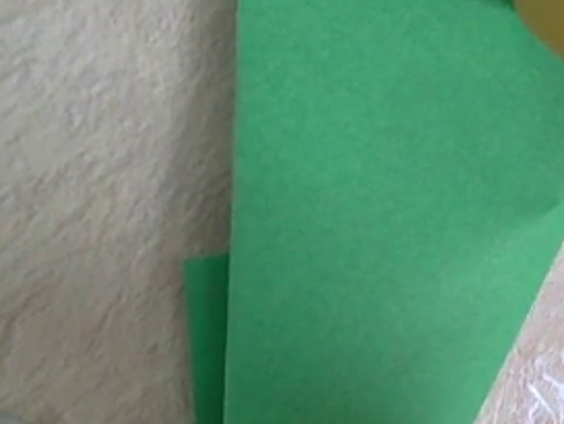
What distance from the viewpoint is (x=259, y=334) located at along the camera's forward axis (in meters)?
0.078

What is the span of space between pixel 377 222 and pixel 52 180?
0.030m

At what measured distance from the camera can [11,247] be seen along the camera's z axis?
7.0cm

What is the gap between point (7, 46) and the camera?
0.223ft

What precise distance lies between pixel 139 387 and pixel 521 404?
1.98 inches

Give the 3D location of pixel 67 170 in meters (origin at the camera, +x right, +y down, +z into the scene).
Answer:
(-0.018, -0.003, 0.071)

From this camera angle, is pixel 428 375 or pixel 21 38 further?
pixel 428 375

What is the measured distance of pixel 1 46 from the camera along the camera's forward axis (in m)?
0.068

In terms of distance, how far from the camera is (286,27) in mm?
75

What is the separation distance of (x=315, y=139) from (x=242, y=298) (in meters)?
0.016

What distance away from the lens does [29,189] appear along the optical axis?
7.0 cm

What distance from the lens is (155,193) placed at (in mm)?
75

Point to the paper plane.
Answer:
[383, 205]

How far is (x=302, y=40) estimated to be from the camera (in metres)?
0.075

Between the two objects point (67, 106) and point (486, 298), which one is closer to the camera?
point (67, 106)

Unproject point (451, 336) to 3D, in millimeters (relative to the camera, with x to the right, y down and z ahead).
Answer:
(19, 14, 89)

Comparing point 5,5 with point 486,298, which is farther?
point 486,298
